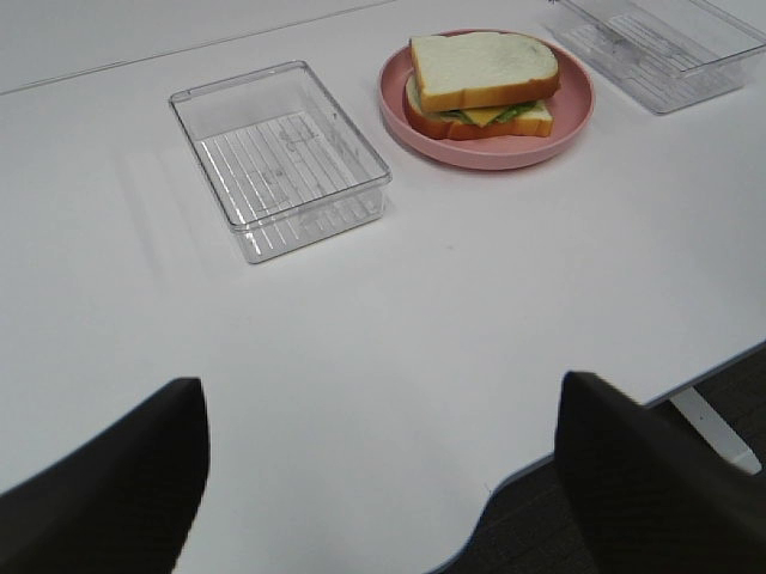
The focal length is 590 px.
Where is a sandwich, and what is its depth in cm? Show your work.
Position in the image: (480, 84)
Edges: (406, 85), (558, 85)
Size in pixels = 558 - 406 = 152 px
Actual size ~ 14.6 cm
Depth = focal length * actual size / size in pixels = 590 * 14.6 / 152 = 56.7 cm
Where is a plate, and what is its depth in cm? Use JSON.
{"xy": [506, 152], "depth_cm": 55.2}
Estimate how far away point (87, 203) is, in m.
0.514
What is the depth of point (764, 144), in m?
0.569
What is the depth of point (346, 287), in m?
0.456
